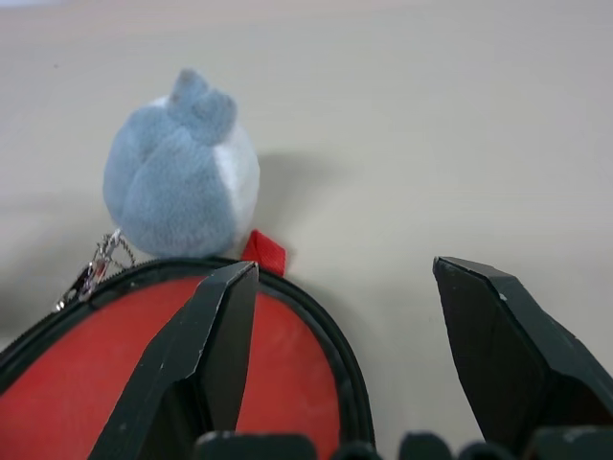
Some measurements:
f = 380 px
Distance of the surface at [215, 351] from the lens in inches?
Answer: 2.6
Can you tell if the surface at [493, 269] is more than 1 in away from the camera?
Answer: yes
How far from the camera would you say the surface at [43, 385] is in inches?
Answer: 6.5
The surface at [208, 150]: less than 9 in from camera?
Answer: yes
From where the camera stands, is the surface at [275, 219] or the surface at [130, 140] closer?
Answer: surface at [130, 140]
